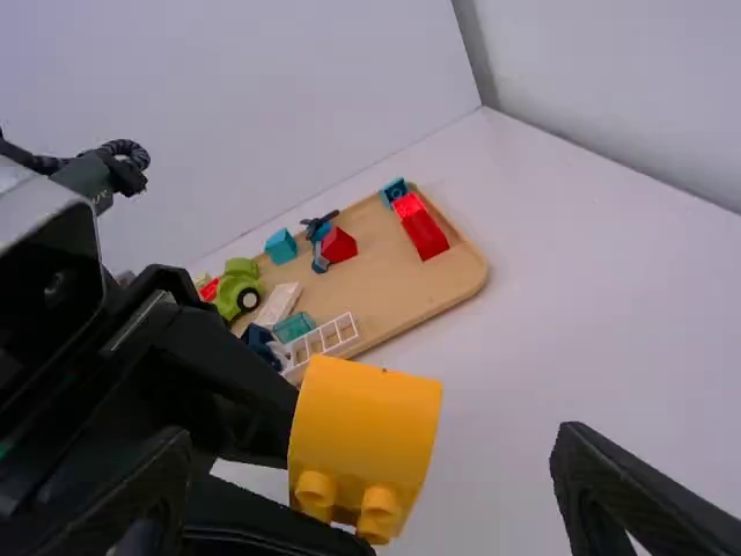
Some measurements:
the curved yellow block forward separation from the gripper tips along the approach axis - 0.7 cm
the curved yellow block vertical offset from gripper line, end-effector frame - 0.1 cm up
